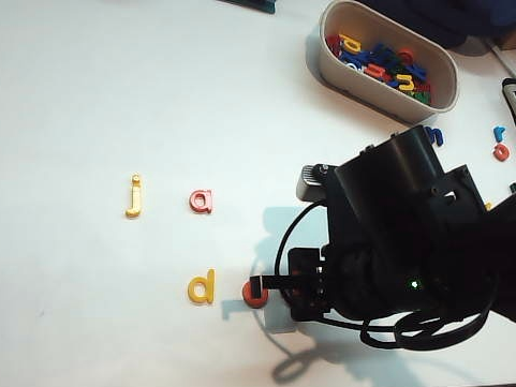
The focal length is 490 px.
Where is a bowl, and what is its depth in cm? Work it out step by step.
Location: (438, 102)
Opposite edges: (320, 32), (455, 100)
Apparent size = √((455 - 320)² + (100 - 32)²) = 151 px
Physical size ≈ 18.6 cm
Distance from the camera = focal length · physical size / apparent size = 490 · 18.6 / 151 = 60.4 cm
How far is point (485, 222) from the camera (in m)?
0.249
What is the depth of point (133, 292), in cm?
42.3
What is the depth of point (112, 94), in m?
0.484
